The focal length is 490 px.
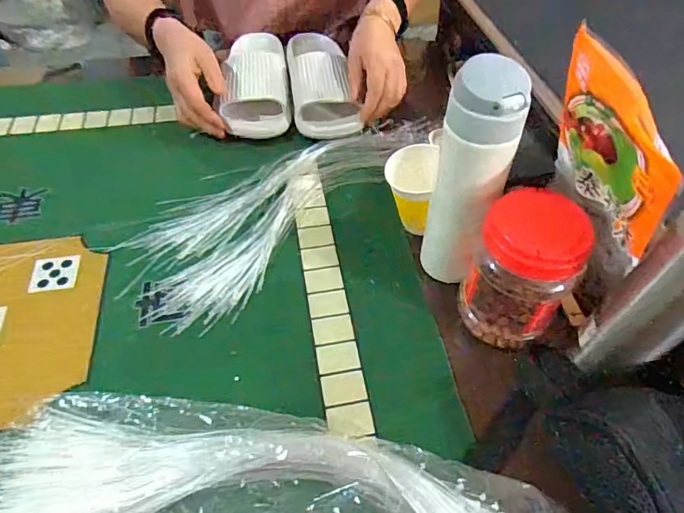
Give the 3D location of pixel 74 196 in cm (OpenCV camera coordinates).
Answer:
(-31.9, -7.2, 60.5)

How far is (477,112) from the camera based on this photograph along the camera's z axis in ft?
1.17

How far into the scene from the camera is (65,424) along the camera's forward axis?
0.41 metres

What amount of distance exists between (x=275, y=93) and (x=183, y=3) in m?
0.29

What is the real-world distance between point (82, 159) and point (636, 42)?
897mm

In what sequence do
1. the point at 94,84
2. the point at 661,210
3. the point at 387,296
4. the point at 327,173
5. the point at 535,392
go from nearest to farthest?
the point at 661,210, the point at 535,392, the point at 387,296, the point at 327,173, the point at 94,84

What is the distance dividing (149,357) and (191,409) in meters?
0.07

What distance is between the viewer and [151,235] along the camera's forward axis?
0.55 metres

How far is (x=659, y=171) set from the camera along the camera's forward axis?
332mm

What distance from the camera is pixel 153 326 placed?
48.3 cm

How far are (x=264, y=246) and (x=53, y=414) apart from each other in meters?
0.24

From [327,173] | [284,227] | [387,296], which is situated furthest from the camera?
[327,173]

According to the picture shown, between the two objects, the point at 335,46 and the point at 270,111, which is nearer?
the point at 270,111

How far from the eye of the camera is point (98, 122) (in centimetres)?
69.1

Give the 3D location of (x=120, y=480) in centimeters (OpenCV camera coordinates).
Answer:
(-16.7, 17.0, 38.2)

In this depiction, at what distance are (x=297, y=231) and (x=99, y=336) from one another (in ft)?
0.73

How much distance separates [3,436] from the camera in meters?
0.40

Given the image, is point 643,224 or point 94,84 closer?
point 643,224

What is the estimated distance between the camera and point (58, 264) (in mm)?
538

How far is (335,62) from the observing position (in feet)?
2.23

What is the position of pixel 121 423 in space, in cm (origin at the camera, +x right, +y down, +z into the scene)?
(-18.1, 13.7, 41.4)

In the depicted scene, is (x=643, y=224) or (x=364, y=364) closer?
(x=643, y=224)

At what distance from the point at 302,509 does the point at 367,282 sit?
0.23 metres
